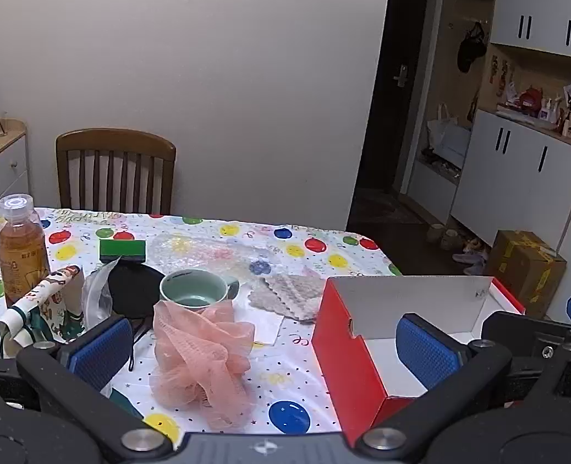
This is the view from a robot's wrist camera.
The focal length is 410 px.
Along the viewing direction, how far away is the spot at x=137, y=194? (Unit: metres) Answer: about 1.38 m
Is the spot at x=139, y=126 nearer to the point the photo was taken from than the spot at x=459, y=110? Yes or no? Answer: yes
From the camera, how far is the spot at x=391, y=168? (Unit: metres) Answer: about 3.36 m
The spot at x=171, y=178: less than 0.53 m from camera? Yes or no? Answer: no
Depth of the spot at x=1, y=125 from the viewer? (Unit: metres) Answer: about 1.12 m
